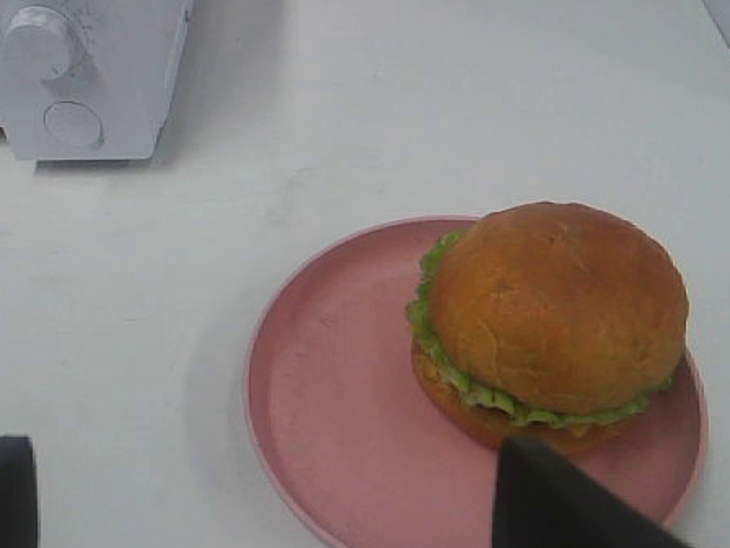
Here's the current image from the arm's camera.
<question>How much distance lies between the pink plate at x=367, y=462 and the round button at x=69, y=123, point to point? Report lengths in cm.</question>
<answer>about 28 cm</answer>
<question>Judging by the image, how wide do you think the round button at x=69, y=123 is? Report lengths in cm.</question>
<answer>about 4 cm</answer>
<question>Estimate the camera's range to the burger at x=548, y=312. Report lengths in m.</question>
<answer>about 0.32 m</answer>
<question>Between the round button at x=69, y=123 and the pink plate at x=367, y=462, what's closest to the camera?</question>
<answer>the pink plate</answer>
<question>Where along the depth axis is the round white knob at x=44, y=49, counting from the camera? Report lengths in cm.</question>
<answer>about 45 cm</answer>
